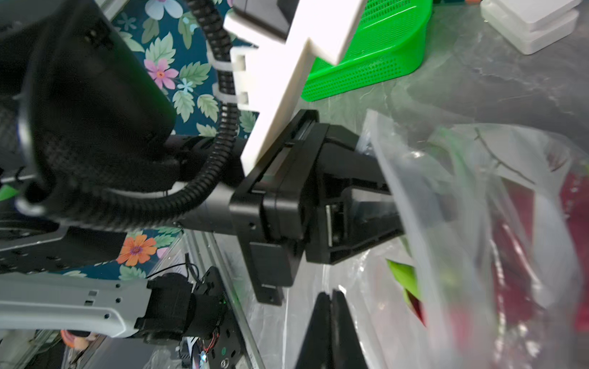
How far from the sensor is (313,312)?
0.08 metres

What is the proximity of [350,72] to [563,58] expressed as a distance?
326 millimetres

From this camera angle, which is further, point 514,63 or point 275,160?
point 514,63

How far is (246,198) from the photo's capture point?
0.11m

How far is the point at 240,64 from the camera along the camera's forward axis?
0.368 feet

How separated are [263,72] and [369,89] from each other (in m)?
0.46

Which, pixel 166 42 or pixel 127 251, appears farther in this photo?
pixel 127 251

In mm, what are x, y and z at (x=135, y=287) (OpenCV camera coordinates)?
(-228, 138, 395)

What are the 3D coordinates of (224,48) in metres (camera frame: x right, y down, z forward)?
(-0.031, -0.058, 0.111)

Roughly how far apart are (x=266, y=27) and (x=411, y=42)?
1.272 ft

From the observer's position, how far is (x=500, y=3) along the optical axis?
317mm

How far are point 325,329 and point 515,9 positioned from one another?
0.47 meters

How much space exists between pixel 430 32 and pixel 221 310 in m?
0.67

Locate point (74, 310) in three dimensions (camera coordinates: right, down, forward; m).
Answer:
(-0.266, 0.141, 0.343)

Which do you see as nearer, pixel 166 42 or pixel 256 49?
pixel 256 49

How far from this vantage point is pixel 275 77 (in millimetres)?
108

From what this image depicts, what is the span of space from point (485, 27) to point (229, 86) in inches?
19.78

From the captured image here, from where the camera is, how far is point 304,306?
0.40 m

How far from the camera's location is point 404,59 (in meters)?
0.41

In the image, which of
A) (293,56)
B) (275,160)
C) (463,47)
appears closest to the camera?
(293,56)

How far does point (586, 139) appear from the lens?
237 mm

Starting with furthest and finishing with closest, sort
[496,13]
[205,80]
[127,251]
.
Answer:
[127,251] → [205,80] → [496,13]

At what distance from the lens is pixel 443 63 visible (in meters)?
0.40
